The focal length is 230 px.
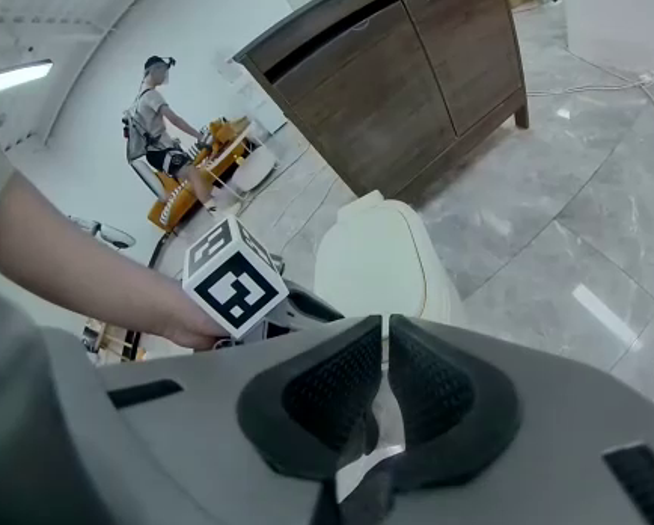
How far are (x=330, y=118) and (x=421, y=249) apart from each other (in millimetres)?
379

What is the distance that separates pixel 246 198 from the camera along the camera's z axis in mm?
2084

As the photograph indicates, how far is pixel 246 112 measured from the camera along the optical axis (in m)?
2.707

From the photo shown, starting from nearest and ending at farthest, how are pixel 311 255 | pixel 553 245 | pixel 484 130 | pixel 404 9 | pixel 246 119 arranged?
1. pixel 404 9
2. pixel 553 245
3. pixel 484 130
4. pixel 311 255
5. pixel 246 119

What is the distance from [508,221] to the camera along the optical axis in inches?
22.56

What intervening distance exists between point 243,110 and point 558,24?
12.140 ft

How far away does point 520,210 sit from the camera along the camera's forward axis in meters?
0.552

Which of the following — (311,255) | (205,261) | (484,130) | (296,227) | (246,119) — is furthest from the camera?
(246,119)

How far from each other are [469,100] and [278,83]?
0.570 meters

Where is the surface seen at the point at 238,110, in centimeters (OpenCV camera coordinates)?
(-132.5, -197.7, 272.5)

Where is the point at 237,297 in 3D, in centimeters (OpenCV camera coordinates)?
(-7.7, 3.1, 20.3)

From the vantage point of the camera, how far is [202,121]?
2.736m

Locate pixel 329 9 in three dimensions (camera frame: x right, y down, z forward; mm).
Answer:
(-33, -496, 295)

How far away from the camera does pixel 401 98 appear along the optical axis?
1.527 ft

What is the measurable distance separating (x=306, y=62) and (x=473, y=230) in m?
0.692

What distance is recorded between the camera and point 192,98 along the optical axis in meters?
2.499

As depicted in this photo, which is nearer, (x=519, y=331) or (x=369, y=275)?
(x=369, y=275)

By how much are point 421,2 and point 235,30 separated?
3149 millimetres

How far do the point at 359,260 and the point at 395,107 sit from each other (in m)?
0.419

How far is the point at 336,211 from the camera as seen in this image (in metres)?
1.159

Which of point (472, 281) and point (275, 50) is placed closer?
point (275, 50)

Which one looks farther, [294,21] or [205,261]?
[294,21]

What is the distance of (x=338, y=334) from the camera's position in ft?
0.317
